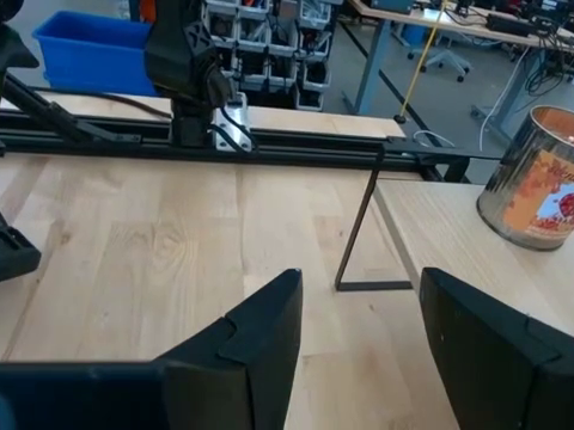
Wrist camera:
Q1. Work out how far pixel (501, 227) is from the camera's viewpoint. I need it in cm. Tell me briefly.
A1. I'd say 29.0 cm.

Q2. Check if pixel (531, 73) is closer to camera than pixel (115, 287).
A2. No

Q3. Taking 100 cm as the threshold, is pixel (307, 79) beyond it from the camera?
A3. Yes

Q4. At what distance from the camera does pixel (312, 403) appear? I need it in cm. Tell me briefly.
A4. It's about 32.4 cm away.

